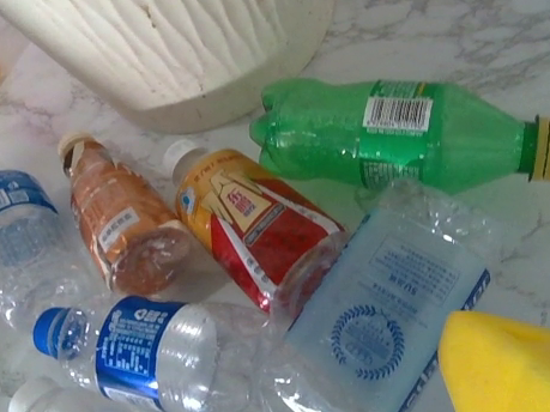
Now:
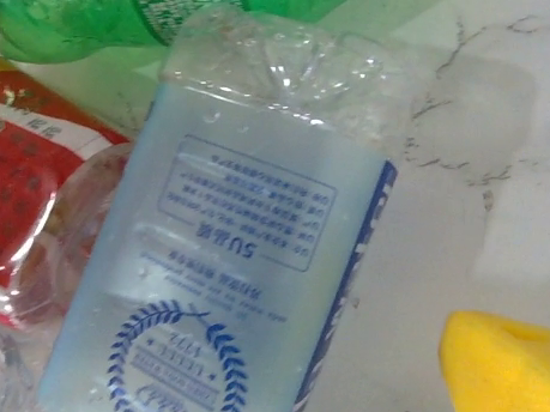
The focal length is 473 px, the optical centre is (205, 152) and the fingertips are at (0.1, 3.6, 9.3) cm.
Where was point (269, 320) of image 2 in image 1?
[419, 325]
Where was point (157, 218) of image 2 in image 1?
[368, 268]
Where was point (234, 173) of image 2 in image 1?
[411, 255]
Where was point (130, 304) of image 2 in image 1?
[348, 304]
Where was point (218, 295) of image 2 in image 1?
[395, 307]
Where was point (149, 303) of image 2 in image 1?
[359, 305]
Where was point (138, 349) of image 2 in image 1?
[350, 324]
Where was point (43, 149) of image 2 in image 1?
[307, 224]
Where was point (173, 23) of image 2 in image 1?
[377, 178]
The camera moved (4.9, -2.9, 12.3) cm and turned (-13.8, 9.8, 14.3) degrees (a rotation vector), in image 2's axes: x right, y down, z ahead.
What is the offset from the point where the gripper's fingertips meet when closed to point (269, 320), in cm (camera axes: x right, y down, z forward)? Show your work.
Match in image 1: (419, 325)
Lens distortion: small
Without the rotation = (419, 325) rotated by (13.8, -9.8, -14.3) degrees = (340, 157)
Disparity in y = 157 − 320 = -163 px
Pixels from centre = 157 − 152 = 5 px
Depth = (focal length × move down − pixels from centre × move ahead) / disparity = (473 × (-2.9) − 5 × 12.3) / (-163) = (-1371.7 − 61.5) / (-163) = -1433.2 / (-163) = 8.8 cm
Right of the camera = (x − centre x) × depth / focal length = (269 − 205) × 8.8 / 473 = 1.2 cm
Down from the camera = (y − centre y) × depth / focal length = (320 − 152) × 8.8 / 473 = 3.1 cm
From the fingertips = (right, down, depth) − fingertips = (1.2, 3.1, 8.8) − (0.1, 3.6, 9.3) = (1.1, -0.5, -0.5) cm
Would closing now pinch that exact spot? yes
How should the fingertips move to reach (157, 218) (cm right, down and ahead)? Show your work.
Match in image 1: (368, 268)
Lens distortion: small
Without the rotation = (368, 268) rotated by (13.8, -9.8, -14.3) degrees = (288, 119)
Disparity in x = 288 − 157 = 131 px
Pixels from centre = 288 − 205 = 83 px
Depth = (focal length × move right − pixels from centre × move ahead) / disparity = (473 × 4.9 − 83 × 12.3) / 131 = (2317.7 − 1020.9) / 131 = 1296.8 / 131 = 9.9 cm
Right of the camera = (x − centre x) × depth / focal length = (157 − 205) × 9.9 / 473 = -1.0 cm
Down from the camera = (y − centre y) × depth / focal length = (218 − 152) × 9.9 / 473 = 1.4 cm
From the fingertips = (right, down, depth) − fingertips = (-1.0, 1.4, 9.9) − (0.1, 3.6, 9.3) = (-1.1, -2.2, 0.6) cm
Would closing now pinch that exact spot? maybe
